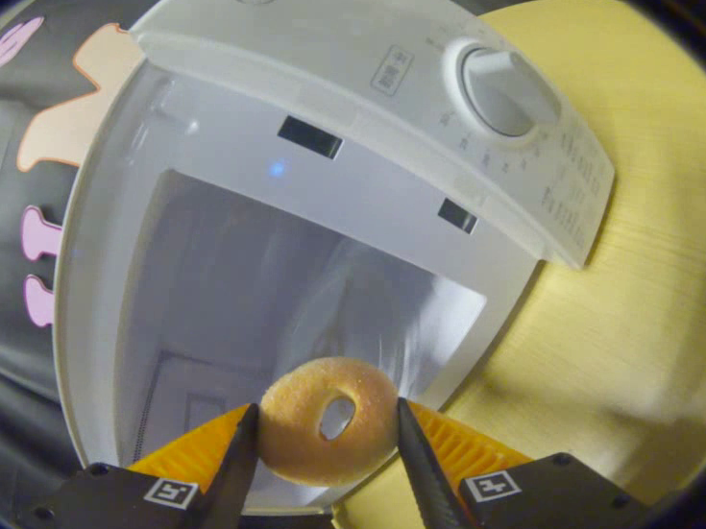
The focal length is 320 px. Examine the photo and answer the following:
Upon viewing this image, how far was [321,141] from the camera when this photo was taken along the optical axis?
10.5 cm

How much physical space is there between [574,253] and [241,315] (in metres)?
0.341

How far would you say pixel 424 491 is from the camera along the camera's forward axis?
0.074 m

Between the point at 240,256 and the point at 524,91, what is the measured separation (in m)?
0.313

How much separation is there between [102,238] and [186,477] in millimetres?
99

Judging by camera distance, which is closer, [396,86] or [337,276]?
[396,86]

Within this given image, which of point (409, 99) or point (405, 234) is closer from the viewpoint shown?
point (409, 99)

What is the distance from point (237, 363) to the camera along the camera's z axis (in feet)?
1.194

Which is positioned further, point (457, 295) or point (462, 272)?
point (457, 295)

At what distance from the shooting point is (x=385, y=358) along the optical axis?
21.5 centimetres

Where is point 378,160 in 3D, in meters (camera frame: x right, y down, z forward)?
(0.011, -0.046, 0.114)

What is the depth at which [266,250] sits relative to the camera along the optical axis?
33.6 cm

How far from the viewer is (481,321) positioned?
0.553 ft

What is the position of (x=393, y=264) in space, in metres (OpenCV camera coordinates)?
(0.034, 0.000, 0.259)

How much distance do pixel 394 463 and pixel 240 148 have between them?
11.07 inches

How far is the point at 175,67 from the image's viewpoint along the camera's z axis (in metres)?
0.071

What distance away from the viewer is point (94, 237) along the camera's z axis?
0.274 ft

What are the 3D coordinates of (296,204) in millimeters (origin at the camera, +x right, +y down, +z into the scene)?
(-21, -26, 112)

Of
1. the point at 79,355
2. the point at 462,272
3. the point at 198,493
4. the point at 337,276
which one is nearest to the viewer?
the point at 198,493

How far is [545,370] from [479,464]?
11.5cm

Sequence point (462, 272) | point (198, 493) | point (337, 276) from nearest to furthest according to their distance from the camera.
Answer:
point (198, 493), point (462, 272), point (337, 276)

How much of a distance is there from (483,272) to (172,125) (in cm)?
16.1

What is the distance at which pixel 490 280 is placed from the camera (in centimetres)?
15.8
